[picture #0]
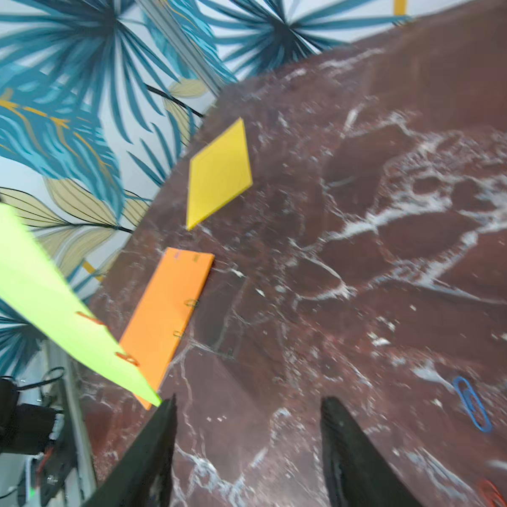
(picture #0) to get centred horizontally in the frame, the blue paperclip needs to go left.
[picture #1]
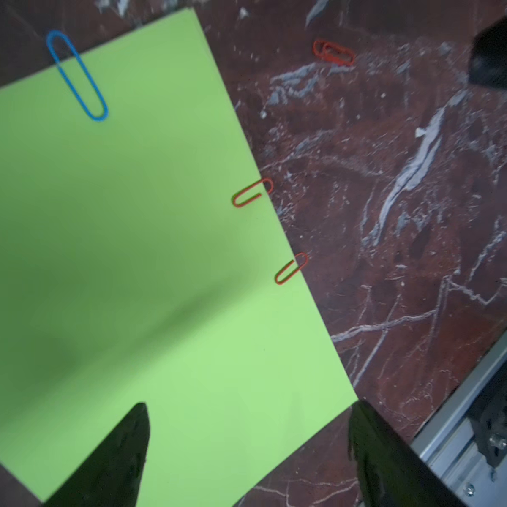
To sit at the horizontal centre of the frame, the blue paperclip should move right.
